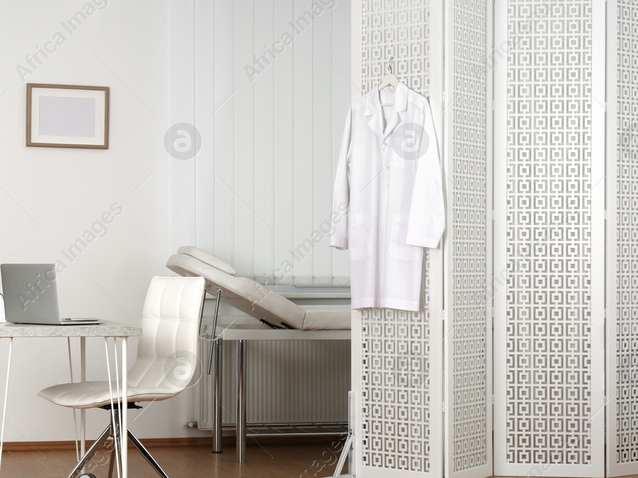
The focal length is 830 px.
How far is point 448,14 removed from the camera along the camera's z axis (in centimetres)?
385

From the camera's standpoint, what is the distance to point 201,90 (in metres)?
5.07

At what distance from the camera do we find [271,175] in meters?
5.19

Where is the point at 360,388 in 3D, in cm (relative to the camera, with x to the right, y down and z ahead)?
(20, 73, 399)

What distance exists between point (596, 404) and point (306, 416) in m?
1.84

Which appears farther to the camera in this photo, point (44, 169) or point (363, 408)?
point (44, 169)

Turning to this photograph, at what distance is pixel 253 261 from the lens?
512 cm

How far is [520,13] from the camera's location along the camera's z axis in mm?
4110

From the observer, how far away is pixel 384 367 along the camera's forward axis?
154 inches

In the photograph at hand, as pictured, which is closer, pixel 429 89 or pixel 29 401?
pixel 429 89

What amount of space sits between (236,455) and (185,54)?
2.41m

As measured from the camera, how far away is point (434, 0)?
385 cm

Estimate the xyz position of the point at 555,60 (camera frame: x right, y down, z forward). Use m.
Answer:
(1.16, -0.88, 4.10)

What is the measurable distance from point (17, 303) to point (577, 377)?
261cm

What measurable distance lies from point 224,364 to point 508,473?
1.83 m

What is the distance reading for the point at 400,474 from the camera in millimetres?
3855

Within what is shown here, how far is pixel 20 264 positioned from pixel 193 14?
2.40m

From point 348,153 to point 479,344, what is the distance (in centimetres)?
113

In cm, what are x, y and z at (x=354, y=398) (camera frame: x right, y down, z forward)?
(17, 77, 399)

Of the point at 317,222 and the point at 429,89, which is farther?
the point at 317,222

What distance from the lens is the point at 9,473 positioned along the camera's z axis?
161 inches
